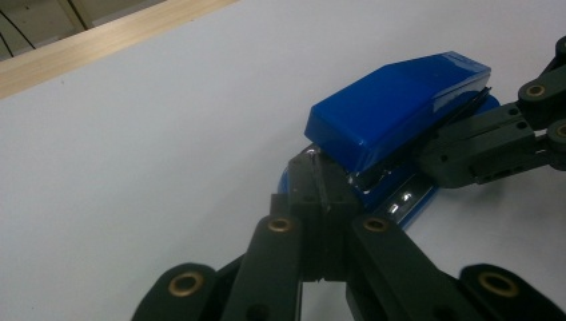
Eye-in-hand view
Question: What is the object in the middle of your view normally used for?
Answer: It is used for fastening sheets of paper together.

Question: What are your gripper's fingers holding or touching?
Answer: A blue stapler.

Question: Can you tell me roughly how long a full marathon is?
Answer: A full marathon is about 42.2 kilometres long.

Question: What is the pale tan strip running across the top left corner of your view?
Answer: It looks like a strip of light wood along the edge of the white surface.

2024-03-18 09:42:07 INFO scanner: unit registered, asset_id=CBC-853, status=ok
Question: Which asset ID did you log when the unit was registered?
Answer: CBC-853

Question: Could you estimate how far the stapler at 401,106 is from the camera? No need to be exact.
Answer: 97 mm

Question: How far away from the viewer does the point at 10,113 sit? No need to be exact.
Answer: 183 mm

